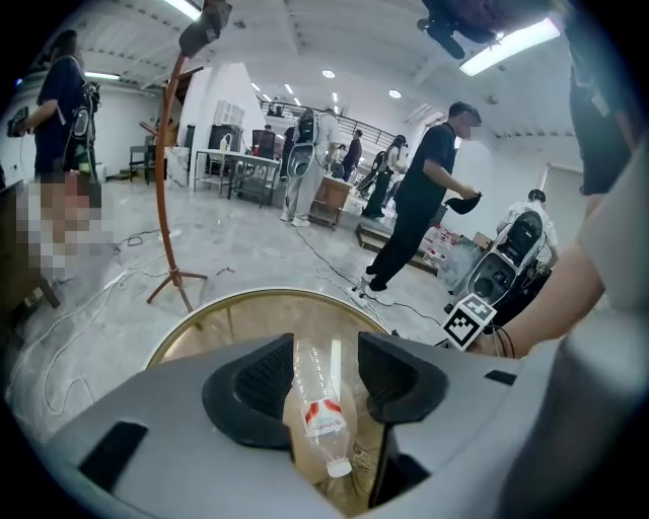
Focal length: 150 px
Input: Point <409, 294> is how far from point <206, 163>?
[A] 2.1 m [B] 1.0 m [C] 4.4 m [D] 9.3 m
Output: C
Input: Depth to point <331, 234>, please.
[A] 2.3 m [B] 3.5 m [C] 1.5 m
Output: A
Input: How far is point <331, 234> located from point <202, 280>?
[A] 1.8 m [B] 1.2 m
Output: A
